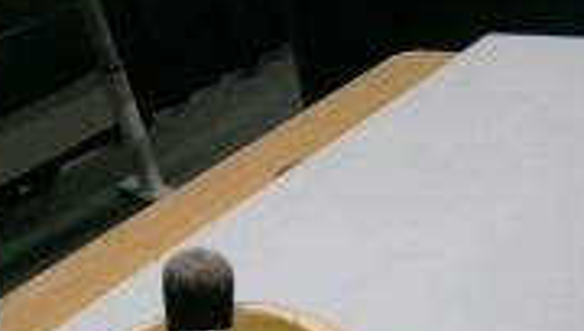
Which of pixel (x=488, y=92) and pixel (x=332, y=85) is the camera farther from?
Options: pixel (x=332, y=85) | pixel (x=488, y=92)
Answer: pixel (x=332, y=85)
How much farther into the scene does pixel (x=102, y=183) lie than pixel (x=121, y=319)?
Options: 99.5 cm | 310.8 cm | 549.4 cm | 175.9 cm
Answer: 175.9 cm
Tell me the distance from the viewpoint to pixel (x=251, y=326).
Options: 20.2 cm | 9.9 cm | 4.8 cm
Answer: 20.2 cm
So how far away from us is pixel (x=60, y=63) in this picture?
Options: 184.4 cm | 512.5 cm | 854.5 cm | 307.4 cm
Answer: 184.4 cm
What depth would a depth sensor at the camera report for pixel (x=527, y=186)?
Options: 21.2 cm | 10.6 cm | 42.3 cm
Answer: 42.3 cm
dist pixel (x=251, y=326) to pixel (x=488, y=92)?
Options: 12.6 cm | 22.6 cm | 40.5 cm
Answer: 40.5 cm
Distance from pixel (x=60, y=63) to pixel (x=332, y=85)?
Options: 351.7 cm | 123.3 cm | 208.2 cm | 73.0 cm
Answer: 73.0 cm
